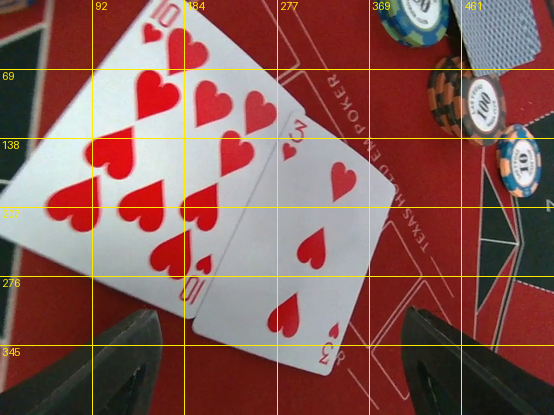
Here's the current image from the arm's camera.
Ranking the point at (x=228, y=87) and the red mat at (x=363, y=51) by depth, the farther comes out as the red mat at (x=363, y=51).
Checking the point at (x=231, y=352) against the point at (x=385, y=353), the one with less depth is the point at (x=231, y=352).
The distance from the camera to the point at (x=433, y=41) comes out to 15.1 cm.
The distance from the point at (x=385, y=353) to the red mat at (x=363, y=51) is 13.1 cm.
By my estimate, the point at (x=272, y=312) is 12.0 cm from the camera.
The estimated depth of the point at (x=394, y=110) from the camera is 15.2 cm.
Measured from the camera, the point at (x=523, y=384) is 5.5 cm away.
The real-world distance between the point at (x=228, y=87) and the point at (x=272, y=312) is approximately 7.9 cm.
